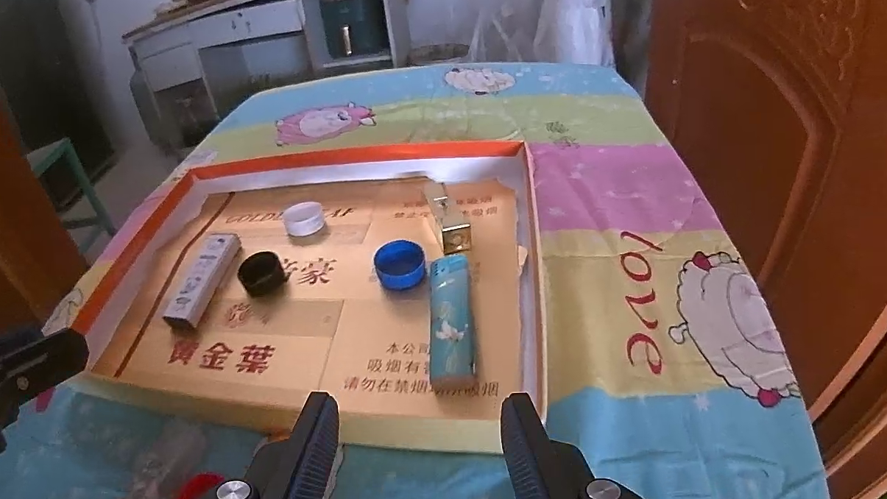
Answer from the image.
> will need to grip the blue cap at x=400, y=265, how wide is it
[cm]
3.0 cm
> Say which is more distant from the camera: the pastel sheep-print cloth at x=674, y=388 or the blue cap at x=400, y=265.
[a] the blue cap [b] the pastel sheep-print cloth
[a]
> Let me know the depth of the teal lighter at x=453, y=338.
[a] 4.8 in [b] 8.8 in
[b]
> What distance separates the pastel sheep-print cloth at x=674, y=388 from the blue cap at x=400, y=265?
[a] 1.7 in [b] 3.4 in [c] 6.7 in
[c]
